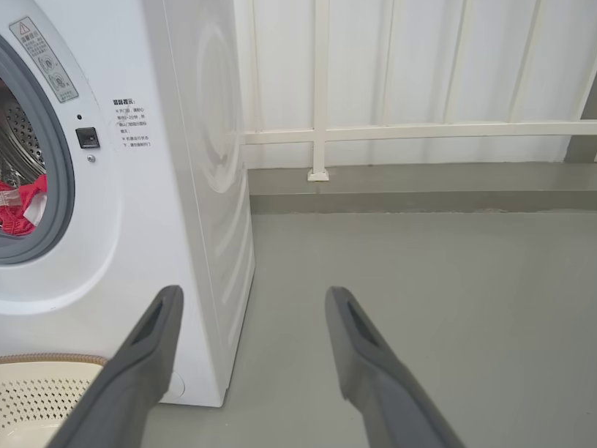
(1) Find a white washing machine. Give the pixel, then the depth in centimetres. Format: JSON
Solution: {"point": [156, 217], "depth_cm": 36.0}
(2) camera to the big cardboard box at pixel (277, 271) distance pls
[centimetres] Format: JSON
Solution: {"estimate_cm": null}
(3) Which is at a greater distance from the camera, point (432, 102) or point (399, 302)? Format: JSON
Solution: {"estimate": "point (432, 102)"}
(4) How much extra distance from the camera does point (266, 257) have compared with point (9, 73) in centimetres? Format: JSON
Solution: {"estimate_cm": 59.6}
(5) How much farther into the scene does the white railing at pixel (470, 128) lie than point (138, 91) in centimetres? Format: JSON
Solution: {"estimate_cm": 80.0}
